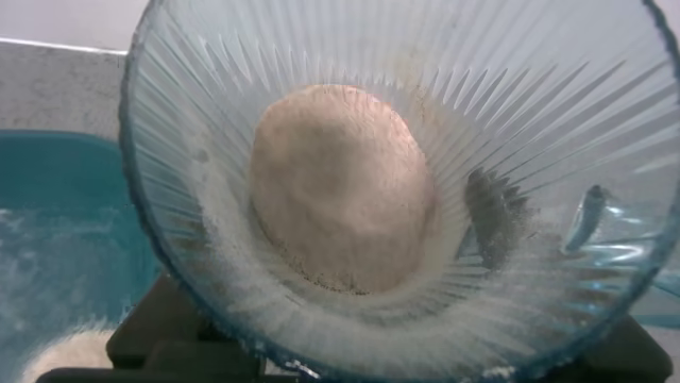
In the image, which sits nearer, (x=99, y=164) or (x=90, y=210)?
(x=99, y=164)

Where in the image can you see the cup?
[553, 117]

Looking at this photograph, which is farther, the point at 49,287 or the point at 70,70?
the point at 70,70

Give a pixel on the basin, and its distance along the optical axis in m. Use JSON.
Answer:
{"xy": [58, 182], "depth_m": 0.238}

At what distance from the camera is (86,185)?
0.795ft

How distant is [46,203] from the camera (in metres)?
0.253

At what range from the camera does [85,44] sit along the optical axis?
0.325m

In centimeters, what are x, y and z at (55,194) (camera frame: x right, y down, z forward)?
(-20.4, -0.1, 24.8)

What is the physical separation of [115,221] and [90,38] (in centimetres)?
18.6

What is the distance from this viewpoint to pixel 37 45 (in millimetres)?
319

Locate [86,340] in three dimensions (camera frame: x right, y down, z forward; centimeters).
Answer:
(-17.4, 10.1, 23.6)

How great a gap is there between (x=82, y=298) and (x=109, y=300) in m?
0.019

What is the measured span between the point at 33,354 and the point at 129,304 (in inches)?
2.40

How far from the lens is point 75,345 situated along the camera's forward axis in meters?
0.234

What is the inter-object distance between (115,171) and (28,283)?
0.108 metres

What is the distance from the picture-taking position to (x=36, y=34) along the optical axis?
0.313 metres

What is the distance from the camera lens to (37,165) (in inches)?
8.83

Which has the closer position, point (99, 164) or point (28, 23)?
point (99, 164)

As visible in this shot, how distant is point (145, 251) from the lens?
26.9cm
